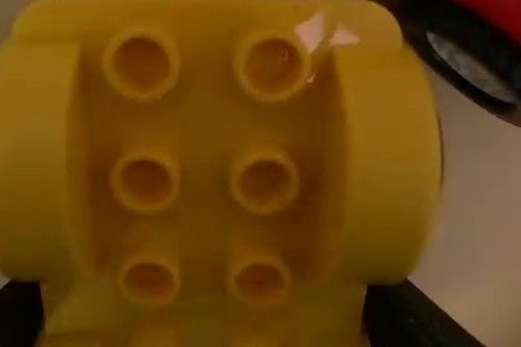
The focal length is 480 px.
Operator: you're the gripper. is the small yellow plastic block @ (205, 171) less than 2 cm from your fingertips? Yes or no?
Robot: no
